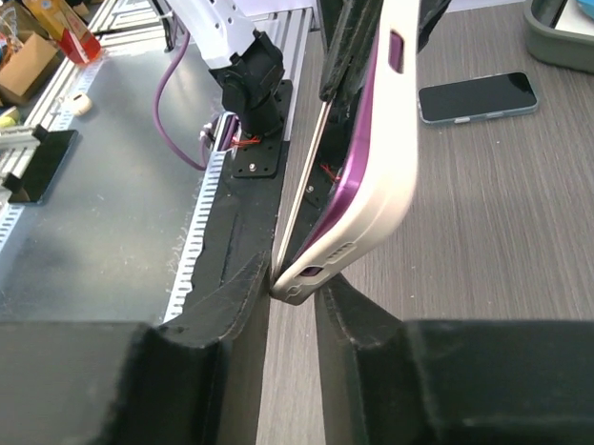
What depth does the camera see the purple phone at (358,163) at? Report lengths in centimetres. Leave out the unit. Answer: 8.1
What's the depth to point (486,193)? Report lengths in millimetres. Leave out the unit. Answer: 450
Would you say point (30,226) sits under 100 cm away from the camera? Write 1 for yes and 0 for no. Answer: 1
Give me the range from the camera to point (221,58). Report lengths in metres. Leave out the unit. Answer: 0.448
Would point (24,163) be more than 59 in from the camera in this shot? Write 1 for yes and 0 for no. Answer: 0
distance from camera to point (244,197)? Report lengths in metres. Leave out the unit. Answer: 0.533
